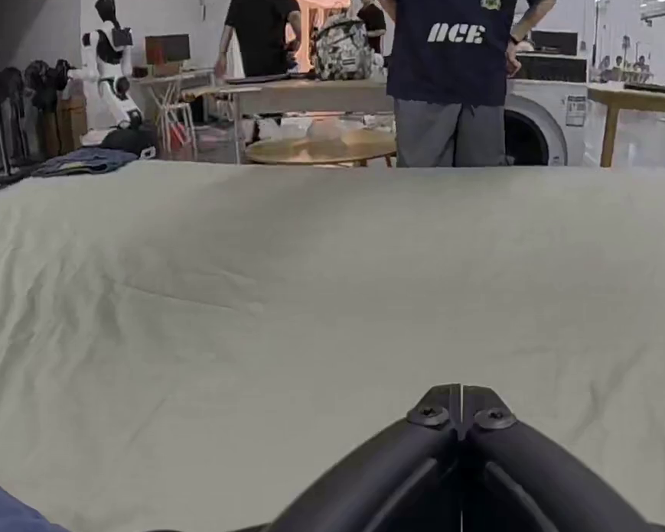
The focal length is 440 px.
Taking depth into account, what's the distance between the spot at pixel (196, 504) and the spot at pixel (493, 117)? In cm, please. 123.0 cm
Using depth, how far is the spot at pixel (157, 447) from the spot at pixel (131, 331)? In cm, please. 17.3 cm
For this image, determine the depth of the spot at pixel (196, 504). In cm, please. 27.5 cm
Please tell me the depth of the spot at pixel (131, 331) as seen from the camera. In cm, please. 45.9 cm
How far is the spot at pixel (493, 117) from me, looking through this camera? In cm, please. 117.7 cm
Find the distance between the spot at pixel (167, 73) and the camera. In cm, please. 478.6 cm
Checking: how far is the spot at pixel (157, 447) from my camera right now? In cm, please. 32.1 cm
